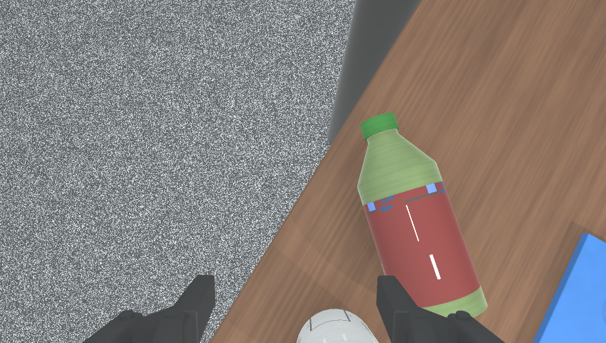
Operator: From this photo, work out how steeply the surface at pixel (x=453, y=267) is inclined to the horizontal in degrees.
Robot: 16
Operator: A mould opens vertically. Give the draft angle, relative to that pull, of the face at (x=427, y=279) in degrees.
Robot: 70
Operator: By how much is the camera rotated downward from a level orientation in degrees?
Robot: 80
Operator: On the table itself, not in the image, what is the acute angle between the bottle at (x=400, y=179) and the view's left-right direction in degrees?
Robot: 74
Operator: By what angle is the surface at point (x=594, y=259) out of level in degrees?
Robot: 0
